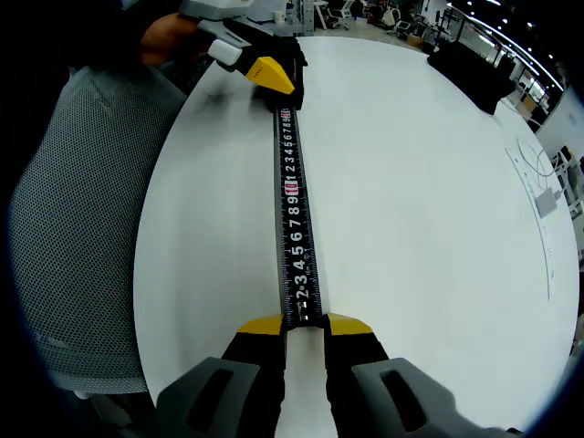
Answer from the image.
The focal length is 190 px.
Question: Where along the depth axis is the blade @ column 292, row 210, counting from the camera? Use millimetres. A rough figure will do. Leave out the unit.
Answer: 139

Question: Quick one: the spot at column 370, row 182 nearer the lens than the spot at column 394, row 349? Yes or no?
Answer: no

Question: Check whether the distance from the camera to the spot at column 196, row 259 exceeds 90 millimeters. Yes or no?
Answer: yes

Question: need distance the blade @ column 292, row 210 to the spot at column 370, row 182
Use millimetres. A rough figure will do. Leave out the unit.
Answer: 75

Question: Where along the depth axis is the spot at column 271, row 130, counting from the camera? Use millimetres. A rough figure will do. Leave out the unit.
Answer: 189

